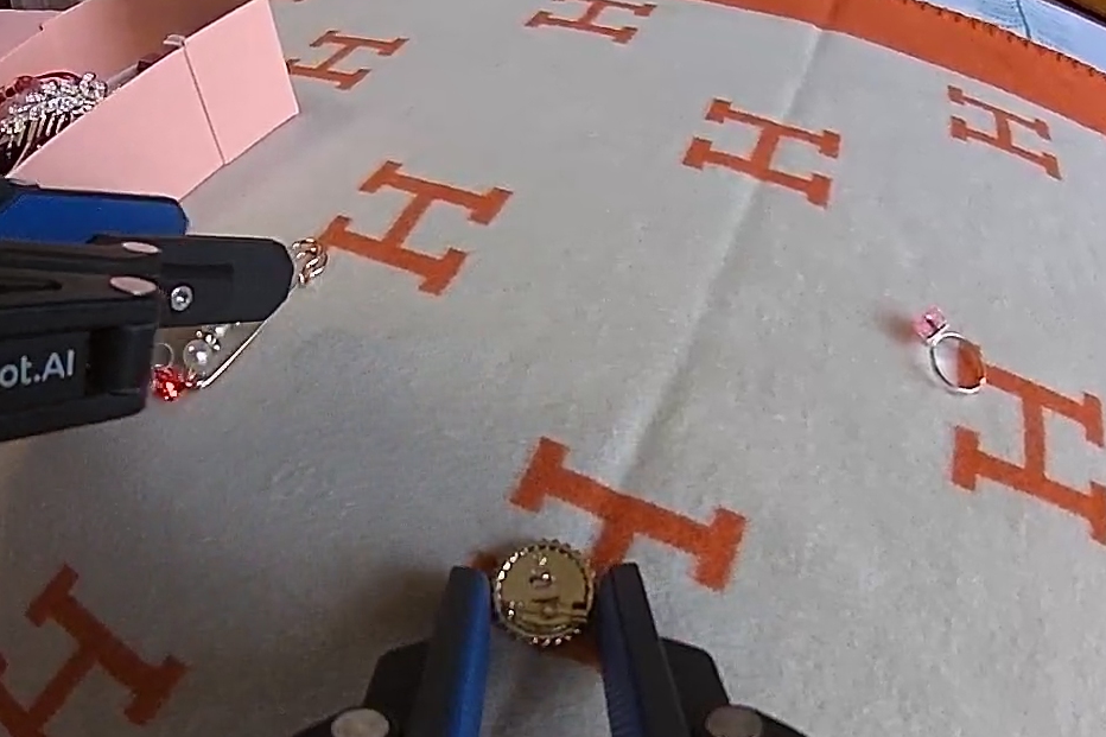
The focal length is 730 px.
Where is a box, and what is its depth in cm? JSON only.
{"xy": [218, 93], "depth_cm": 20.6}
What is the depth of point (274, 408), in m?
0.16
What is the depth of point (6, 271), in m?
0.08
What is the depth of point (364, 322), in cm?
17.5
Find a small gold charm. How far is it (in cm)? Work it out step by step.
Location: (541, 590)
Edge pixels: (544, 541), (544, 646)
Apparent size = 646 - 541 = 105 px
Real size ≈ 1.9 cm
Depth = focal length × real size / apparent size = 730 × 1.9 / 105 = 13.2 cm
